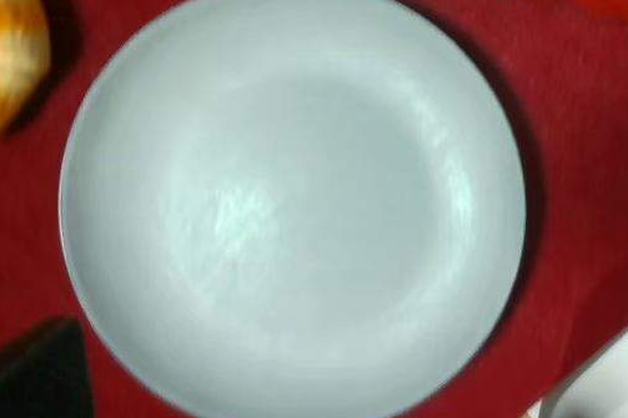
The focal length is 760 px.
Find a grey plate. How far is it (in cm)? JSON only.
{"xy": [292, 182], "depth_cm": 37.2}
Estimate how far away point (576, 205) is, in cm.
37.1
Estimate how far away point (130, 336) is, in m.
0.367
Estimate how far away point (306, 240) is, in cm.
37.2
